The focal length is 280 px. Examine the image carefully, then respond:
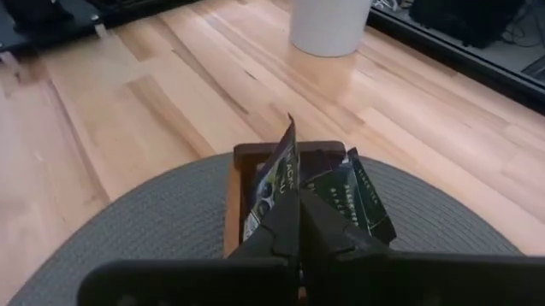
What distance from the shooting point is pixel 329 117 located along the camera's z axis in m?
0.281

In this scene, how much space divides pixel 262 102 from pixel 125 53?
0.195m

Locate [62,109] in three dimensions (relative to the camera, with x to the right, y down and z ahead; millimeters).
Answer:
(-217, -44, 283)

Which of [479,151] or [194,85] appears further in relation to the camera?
[194,85]

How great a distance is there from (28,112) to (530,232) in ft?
1.508

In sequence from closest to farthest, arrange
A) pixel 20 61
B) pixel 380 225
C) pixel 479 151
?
pixel 380 225, pixel 479 151, pixel 20 61

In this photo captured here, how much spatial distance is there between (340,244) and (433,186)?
0.664 feet

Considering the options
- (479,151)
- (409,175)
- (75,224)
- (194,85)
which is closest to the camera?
(75,224)

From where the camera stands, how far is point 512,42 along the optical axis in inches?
72.98

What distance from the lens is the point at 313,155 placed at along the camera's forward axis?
0.170 meters

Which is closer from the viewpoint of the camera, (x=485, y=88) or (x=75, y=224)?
(x=75, y=224)

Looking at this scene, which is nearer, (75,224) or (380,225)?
(380,225)

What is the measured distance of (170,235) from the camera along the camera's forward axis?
20.2cm

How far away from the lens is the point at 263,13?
0.416 m

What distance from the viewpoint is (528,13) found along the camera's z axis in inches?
74.63

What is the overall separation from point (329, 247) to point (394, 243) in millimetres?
159

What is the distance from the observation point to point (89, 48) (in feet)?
1.158

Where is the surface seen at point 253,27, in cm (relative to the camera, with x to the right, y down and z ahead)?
(-2.6, -17.6, 39.0)

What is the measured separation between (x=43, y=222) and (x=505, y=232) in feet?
1.143

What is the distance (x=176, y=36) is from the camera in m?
0.372

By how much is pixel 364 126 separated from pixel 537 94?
18.6 cm

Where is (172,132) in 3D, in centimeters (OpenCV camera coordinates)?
(-9.6, -2.0, 26.6)

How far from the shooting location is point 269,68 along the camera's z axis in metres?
0.331
